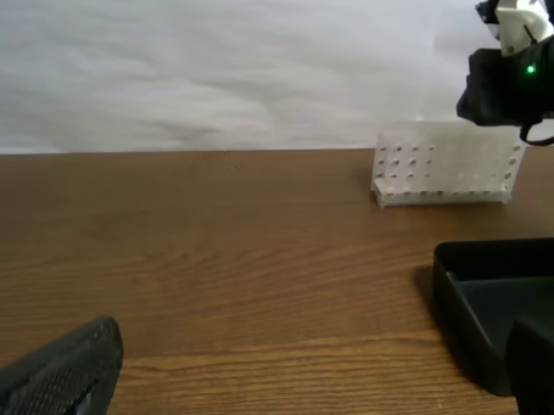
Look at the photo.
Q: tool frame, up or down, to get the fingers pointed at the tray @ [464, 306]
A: Down.
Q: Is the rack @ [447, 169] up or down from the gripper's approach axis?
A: Down.
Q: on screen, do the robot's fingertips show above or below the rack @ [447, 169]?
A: Below.
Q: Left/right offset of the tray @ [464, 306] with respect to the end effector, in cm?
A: Right 10.8 cm.
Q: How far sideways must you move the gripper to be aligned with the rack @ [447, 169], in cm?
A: Right 14.5 cm.
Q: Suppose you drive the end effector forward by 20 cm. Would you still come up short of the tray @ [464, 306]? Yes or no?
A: No.
